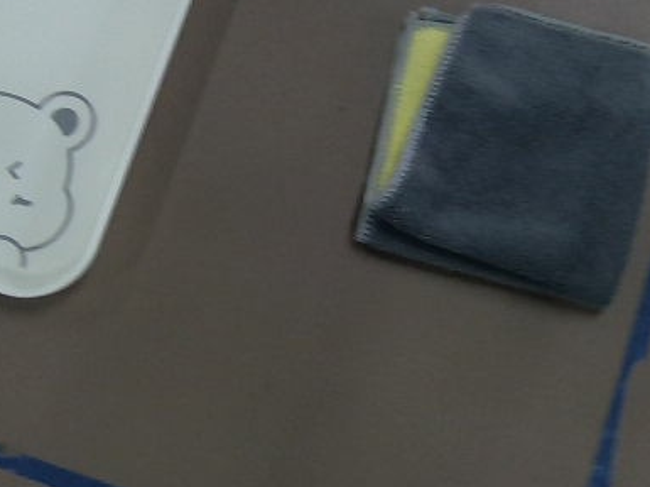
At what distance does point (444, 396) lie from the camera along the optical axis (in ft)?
1.174

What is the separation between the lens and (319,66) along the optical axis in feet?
1.273

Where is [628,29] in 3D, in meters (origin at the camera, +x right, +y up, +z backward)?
(0.149, 0.105, -0.385)

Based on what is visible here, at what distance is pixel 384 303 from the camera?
0.366 m

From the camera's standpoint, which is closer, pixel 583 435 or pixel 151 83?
pixel 583 435

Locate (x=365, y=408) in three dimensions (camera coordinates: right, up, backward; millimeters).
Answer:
(19, -75, -358)

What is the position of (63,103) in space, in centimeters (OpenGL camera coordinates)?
(-13.1, 7.0, -38.8)

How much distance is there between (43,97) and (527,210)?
242 millimetres

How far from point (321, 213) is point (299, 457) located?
114 mm

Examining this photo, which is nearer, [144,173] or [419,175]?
[419,175]

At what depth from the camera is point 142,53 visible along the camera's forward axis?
0.390 m

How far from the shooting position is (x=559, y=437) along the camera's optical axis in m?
0.353

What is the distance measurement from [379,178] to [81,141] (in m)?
0.148

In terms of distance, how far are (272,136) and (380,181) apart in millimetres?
60

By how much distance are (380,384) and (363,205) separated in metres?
0.084

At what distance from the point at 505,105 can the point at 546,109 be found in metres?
0.018

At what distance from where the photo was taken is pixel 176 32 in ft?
1.271

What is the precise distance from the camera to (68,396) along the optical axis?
14.34 inches

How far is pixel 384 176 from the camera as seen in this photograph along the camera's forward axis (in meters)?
0.366

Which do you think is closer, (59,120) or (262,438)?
(262,438)

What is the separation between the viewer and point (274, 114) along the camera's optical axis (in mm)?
384
